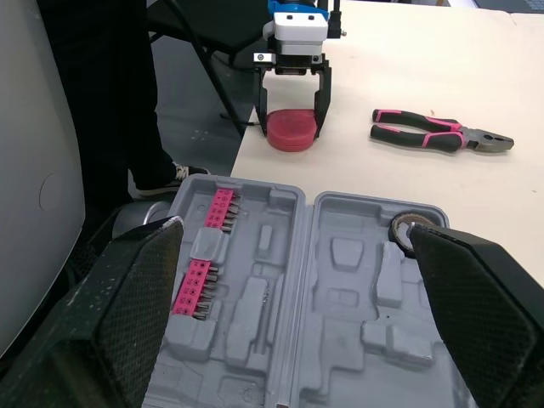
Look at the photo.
**depth of the spot at (450, 107)**
41.0 cm

**depth of the spot at (275, 55)**
35.5 cm

**depth of the spot at (177, 378)**
22.5 cm

**depth of the spot at (477, 223)**
30.8 cm

